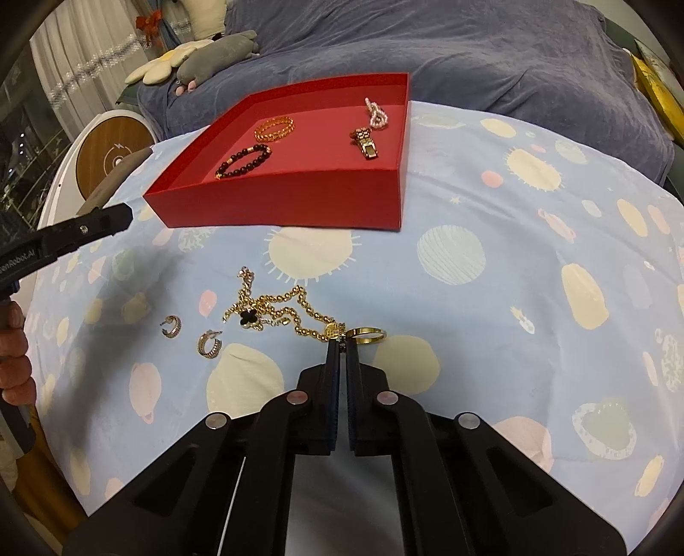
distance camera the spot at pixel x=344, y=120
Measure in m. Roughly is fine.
0.28 m
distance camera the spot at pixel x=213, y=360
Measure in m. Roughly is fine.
0.15 m
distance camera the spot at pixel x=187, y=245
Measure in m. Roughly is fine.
0.21 m
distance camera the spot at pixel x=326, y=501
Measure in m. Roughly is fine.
0.09 m
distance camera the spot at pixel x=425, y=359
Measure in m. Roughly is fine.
0.13 m
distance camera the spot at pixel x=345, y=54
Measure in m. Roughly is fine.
0.59 m
